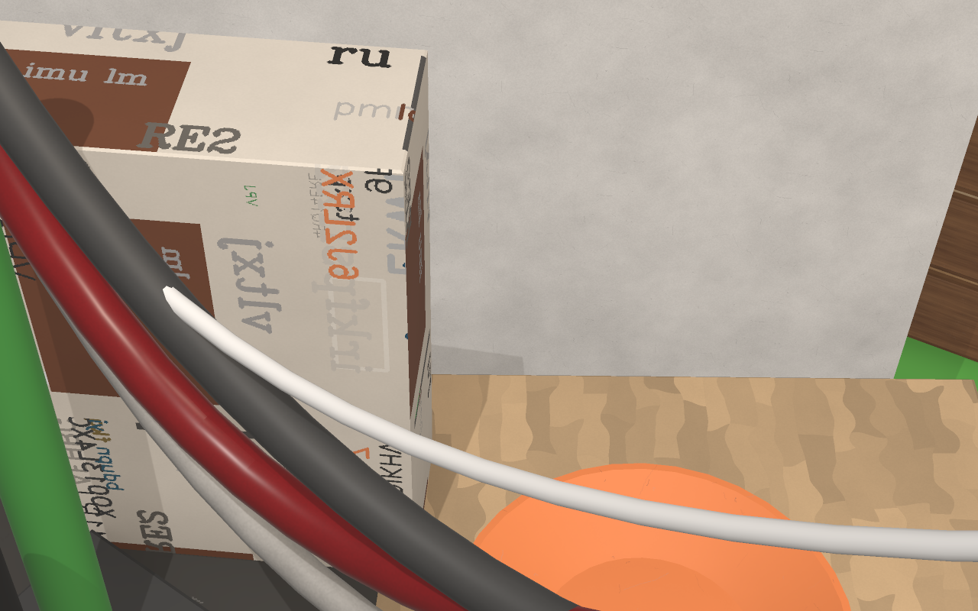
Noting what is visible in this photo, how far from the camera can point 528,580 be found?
0.34 metres

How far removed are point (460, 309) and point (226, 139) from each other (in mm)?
359

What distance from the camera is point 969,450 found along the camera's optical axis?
65.9cm

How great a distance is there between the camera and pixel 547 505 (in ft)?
2.00

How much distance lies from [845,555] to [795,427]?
0.227ft

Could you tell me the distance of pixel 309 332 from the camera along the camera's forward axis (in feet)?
1.67

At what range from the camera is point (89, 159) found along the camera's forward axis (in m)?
0.46

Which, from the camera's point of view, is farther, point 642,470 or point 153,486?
point 642,470

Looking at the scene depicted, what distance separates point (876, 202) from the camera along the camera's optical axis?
758mm

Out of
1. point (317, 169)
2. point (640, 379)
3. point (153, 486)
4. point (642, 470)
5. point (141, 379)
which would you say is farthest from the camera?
point (640, 379)

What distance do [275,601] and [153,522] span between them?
2.28 inches

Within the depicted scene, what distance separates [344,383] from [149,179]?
10.5 centimetres

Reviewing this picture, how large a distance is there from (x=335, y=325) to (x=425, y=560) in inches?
6.92

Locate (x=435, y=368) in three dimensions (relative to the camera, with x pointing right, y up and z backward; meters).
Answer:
(-0.030, -0.035, -0.846)

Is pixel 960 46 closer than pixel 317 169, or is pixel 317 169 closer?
pixel 317 169

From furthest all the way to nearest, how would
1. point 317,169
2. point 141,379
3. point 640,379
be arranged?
point 640,379, point 317,169, point 141,379

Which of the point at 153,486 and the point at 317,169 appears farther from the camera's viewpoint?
the point at 153,486

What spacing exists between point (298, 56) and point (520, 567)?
225 millimetres

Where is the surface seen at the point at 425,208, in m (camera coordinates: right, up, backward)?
(-0.022, 0.035, -0.535)

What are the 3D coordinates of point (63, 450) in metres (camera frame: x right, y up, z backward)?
(-0.134, -0.045, -0.472)

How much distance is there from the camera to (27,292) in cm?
50.7

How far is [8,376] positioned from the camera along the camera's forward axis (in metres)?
0.43

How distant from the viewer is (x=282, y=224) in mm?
474
